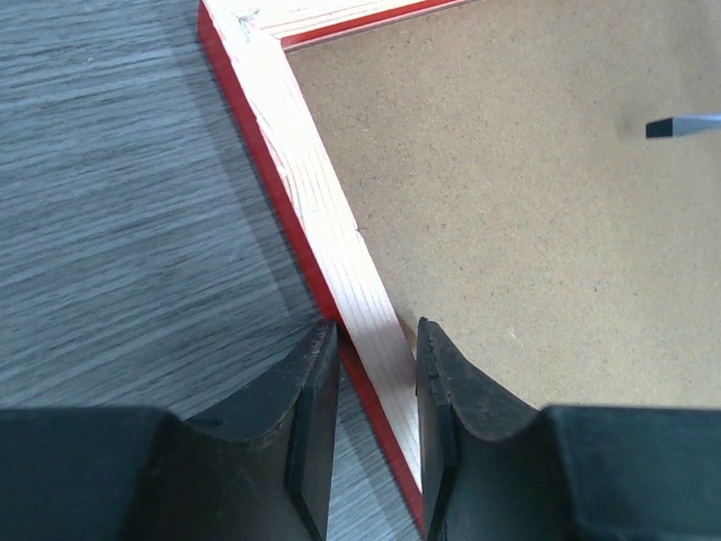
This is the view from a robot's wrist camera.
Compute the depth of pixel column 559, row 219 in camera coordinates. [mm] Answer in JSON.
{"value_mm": 177}
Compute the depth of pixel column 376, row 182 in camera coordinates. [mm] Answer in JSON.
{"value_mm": 151}
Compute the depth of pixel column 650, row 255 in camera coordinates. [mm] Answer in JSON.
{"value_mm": 194}
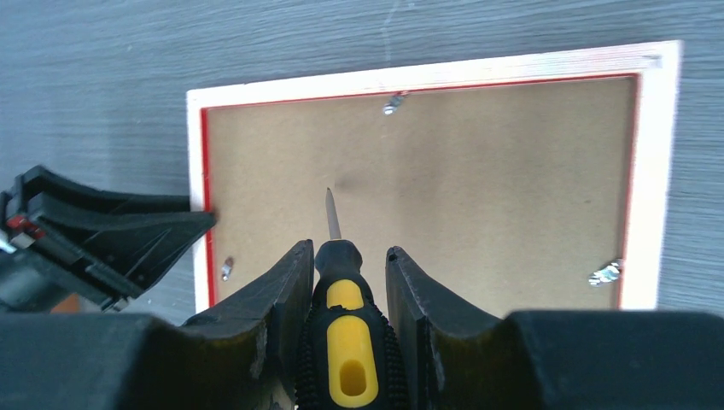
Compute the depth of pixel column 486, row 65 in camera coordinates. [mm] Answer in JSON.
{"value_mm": 219}
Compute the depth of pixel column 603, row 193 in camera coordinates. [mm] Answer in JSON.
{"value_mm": 208}
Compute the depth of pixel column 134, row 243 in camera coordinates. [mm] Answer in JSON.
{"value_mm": 281}
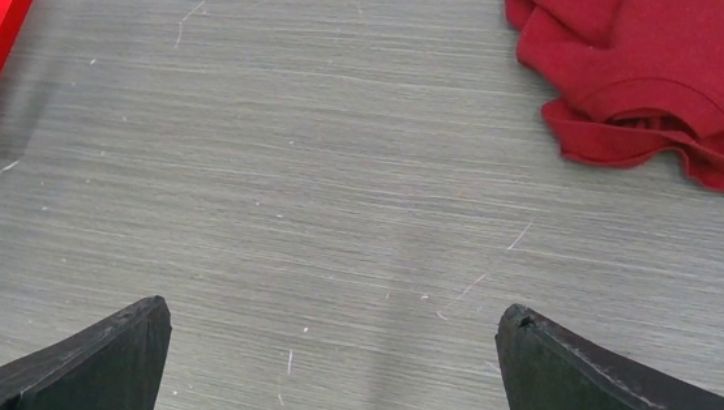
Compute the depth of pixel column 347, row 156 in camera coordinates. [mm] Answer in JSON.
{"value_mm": 448}
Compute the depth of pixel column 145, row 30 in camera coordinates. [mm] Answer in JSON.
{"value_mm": 525}
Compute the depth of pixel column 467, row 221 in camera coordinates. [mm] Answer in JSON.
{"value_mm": 414}
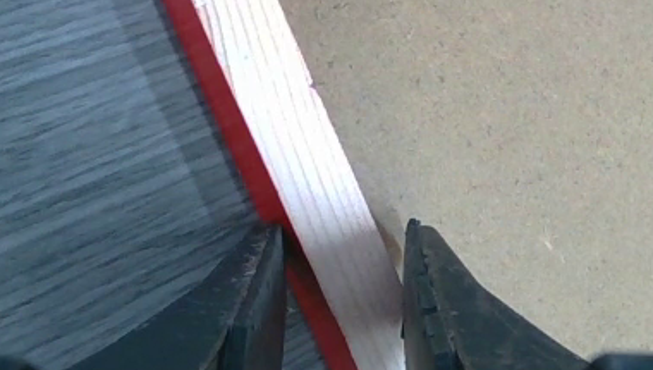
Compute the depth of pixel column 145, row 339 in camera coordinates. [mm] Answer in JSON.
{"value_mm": 90}
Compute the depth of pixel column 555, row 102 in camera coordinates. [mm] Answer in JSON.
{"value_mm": 174}
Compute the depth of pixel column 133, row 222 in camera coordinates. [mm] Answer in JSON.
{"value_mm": 143}
